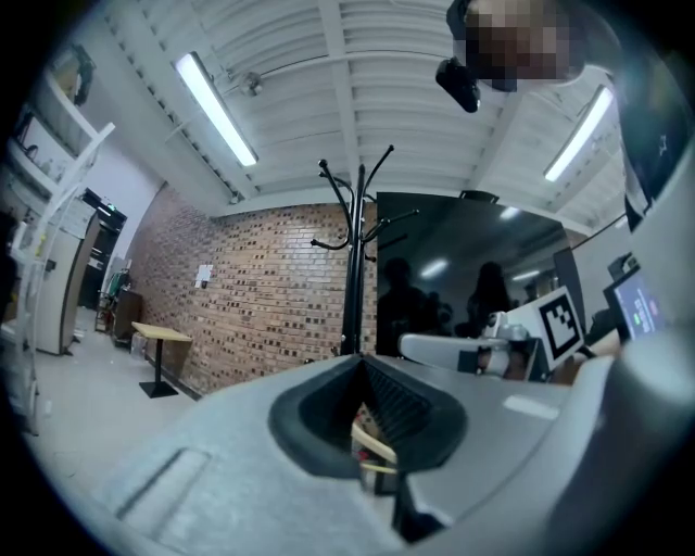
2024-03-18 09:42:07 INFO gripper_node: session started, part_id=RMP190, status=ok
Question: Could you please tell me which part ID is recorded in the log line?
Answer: The part ID recorded in the log line is RMP190.

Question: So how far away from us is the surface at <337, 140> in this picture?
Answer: 1.35 m

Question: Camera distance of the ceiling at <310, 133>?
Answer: 1.26 m

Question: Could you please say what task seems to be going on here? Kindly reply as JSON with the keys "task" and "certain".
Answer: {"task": "unclear; a gripper is held up in a room with a person nearby", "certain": false}

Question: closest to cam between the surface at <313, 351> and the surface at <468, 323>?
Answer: the surface at <468, 323>

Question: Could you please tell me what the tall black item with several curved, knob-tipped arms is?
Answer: A coat rack

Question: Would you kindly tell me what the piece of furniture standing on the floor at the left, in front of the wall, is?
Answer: It is a small table with a light wooden top and a black base.

